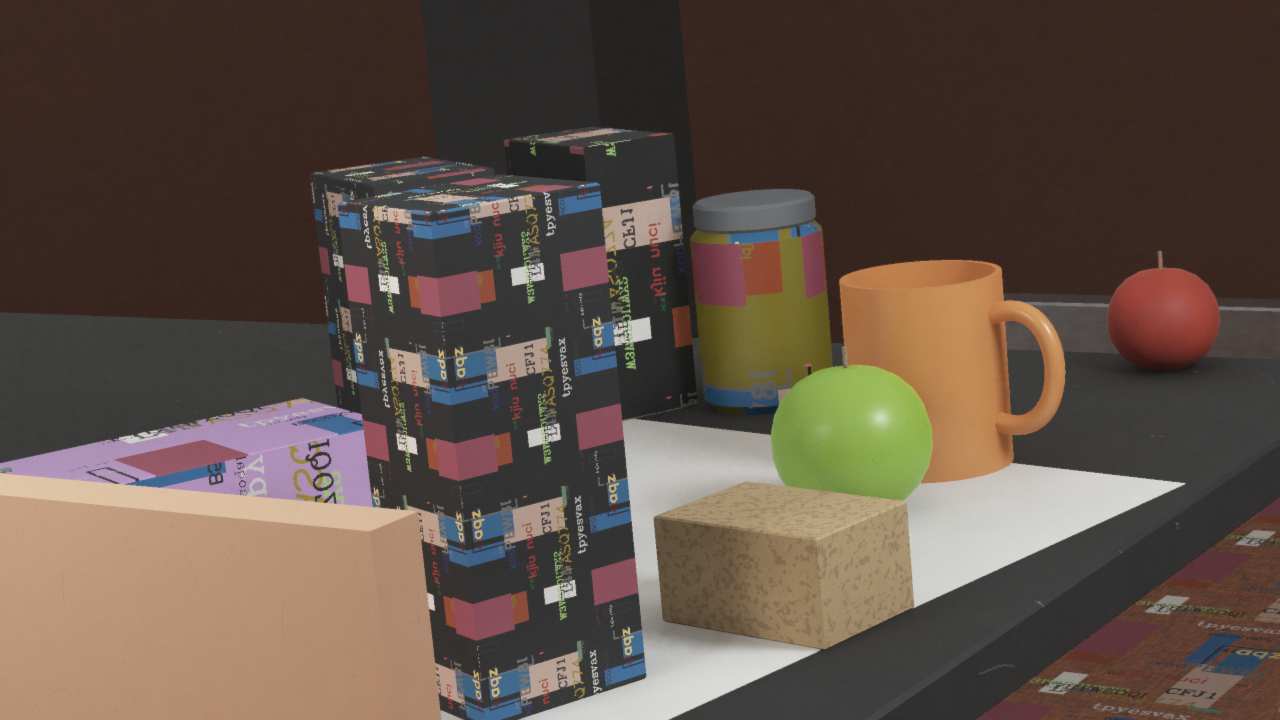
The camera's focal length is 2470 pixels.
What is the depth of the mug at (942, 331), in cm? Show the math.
Actual size ~ 11.3 cm
Edge pixels: (900, 263), (1012, 445)
Size in the image = sqrt((1012 - 900)**2 + (445 - 263)**2) = 214 px
Depth = focal length * actual size / size in the image = 2470 * 11.3 / 214 = 130.4 cm
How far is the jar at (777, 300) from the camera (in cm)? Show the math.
Actual size ~ 7.4 cm
Edge pixels: (696, 308), (826, 296)
Size in the image = sqrt((826 - 696)**2 + (308 - 296)**2) = 131 px
Depth = focal length * actual size / size in the image = 2470 * 7.4 / 131 = 139.5 cm
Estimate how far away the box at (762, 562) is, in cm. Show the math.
Actual size ~ 10.6 cm
Edge pixels: (656, 549), (912, 581)
Size in the image = sqrt((912 - 656)**2 + (581 - 549)**2) = 258 px
Depth = focal length * actual size / size in the image = 2470 * 10.6 / 258 = 101.5 cm
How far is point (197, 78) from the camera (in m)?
5.119
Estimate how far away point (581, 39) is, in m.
2.678
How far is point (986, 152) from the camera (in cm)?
413.7
